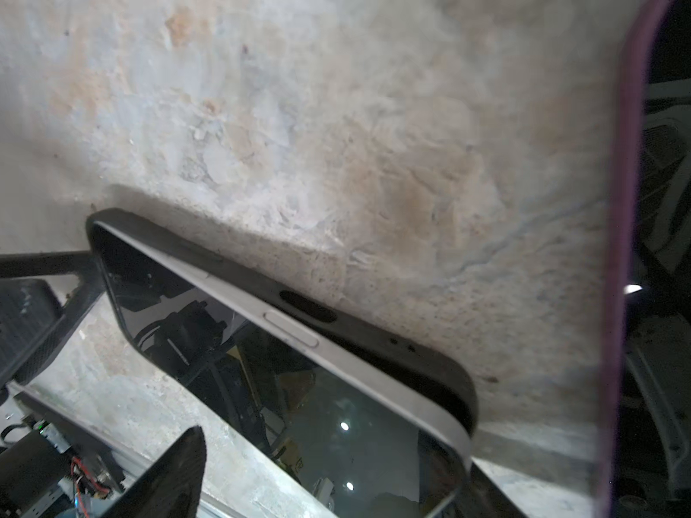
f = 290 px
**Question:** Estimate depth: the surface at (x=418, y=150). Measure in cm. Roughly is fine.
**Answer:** 7 cm

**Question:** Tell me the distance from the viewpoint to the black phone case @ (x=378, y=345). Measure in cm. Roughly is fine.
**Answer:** 8 cm

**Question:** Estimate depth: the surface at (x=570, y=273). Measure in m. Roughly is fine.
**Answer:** 0.07 m

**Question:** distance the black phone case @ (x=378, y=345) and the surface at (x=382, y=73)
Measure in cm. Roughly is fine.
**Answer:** 6 cm

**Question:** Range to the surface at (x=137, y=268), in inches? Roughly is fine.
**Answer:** 4 in

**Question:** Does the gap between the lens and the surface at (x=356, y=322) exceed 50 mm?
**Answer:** yes

